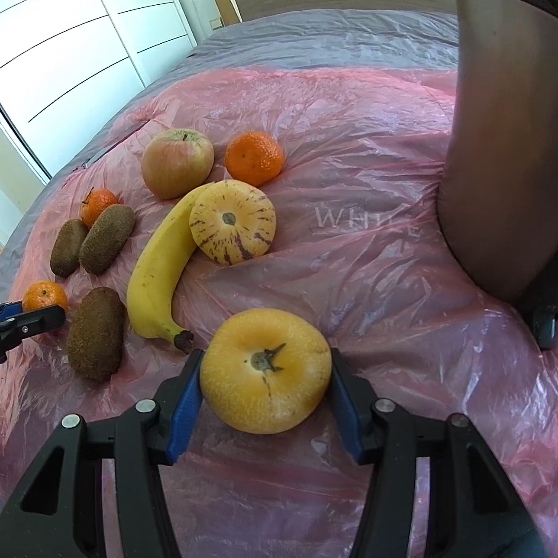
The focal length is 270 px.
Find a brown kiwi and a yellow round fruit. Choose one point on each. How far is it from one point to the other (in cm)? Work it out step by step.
Brown kiwi: pixel (95, 338), depth ~ 14.2 cm
Yellow round fruit: pixel (266, 365), depth ~ 8.7 cm
Gap across the image ~ 10.8 cm
Depth gap = 14.2 - 8.7 = 5.5 cm
Distance = sqrt(gap across the image**2 + depth gap**2) = sqrt(10.8**2 + 5.5**2) = 12.1 cm
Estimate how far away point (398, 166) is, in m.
0.17
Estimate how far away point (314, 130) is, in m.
0.20
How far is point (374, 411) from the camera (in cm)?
6.7
